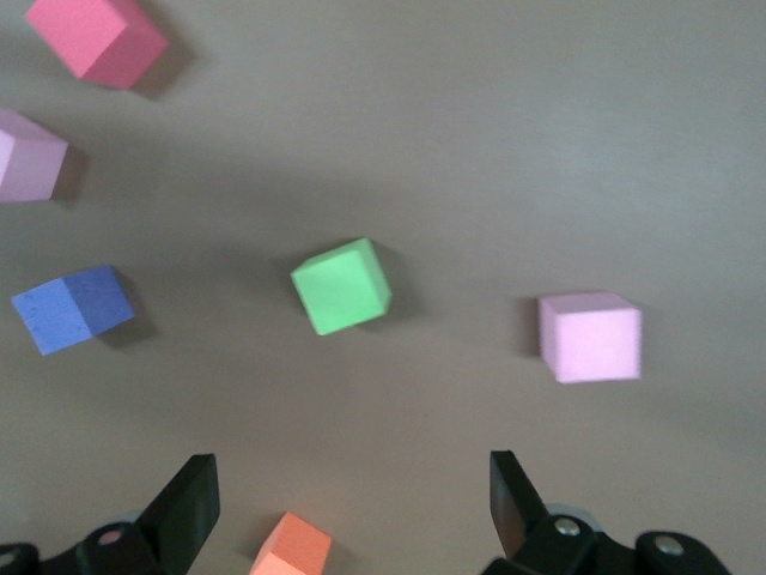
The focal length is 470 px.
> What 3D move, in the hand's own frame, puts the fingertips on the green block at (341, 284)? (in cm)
2.3 to the left; 3.8 up; 22.1 forward
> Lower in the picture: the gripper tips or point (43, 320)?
the gripper tips
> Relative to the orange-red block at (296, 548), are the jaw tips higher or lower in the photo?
higher
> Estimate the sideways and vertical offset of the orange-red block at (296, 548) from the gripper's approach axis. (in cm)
8.2 to the left; 25.1 down
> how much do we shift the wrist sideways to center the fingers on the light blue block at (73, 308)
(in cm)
27.1 to the left
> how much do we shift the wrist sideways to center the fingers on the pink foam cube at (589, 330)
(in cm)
17.7 to the right
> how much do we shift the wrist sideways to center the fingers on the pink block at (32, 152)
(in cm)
30.0 to the left
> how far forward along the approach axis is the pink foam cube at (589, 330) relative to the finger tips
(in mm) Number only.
209
